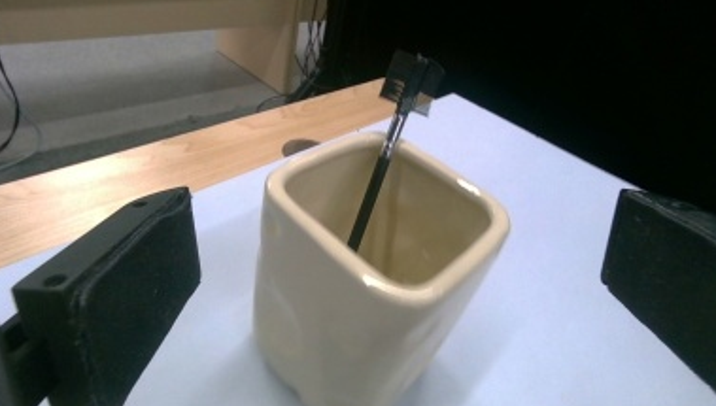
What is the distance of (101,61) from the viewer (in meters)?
1.802

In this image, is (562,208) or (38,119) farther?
(38,119)

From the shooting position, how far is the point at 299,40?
1809 mm

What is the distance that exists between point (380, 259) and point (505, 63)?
868 millimetres

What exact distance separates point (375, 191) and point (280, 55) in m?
1.776

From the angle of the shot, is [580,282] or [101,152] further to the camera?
[101,152]

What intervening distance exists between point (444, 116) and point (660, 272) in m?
0.428

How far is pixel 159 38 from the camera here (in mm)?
2091

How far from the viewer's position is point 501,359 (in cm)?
24.6

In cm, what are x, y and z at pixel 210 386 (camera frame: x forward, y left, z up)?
(19.9, 7.1, -8.9)

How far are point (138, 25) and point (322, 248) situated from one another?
1.468 meters

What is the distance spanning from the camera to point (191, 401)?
0.192m

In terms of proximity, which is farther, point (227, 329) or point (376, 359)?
point (227, 329)

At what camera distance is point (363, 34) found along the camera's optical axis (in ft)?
4.549

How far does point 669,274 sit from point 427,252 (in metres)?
0.133

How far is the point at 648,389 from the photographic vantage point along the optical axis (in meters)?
0.252

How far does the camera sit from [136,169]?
0.337 metres

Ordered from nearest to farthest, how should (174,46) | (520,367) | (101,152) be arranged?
(520,367)
(101,152)
(174,46)

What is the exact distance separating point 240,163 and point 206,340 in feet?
0.632

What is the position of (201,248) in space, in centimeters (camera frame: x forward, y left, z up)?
(26.1, 10.0, -2.9)

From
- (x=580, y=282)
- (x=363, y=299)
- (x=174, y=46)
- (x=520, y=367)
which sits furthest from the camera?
(x=174, y=46)

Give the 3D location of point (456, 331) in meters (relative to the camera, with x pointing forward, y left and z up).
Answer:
(0.255, -0.061, -0.080)

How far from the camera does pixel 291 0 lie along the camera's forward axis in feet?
5.386
